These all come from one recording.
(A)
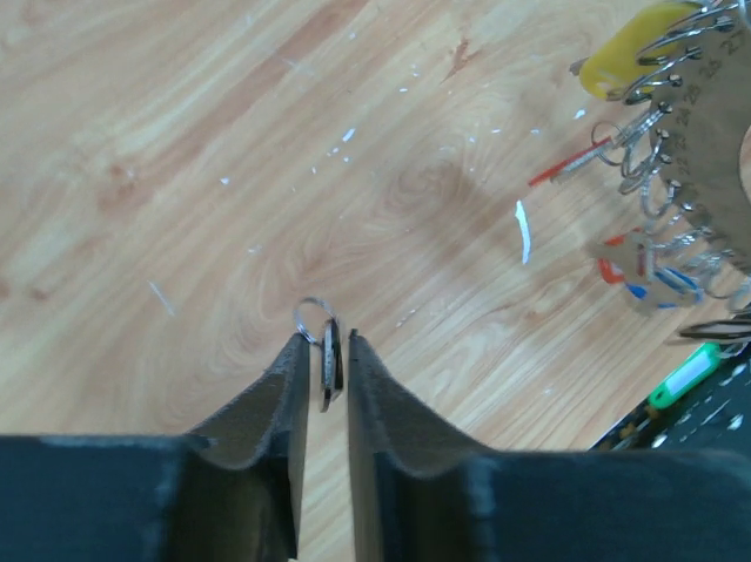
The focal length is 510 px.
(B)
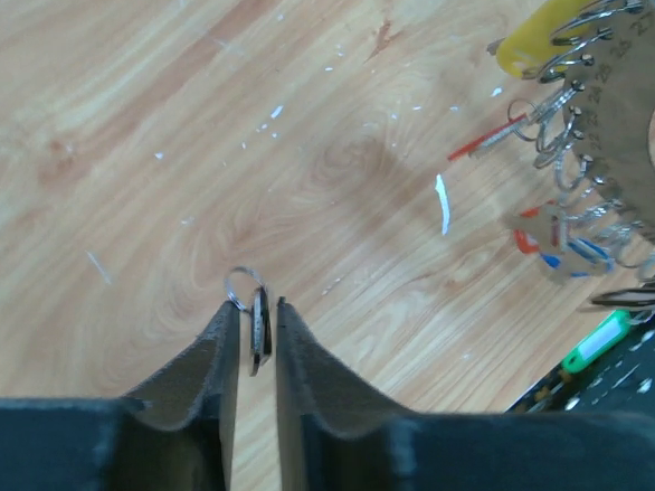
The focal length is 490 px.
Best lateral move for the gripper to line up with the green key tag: right.
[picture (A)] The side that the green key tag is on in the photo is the right.
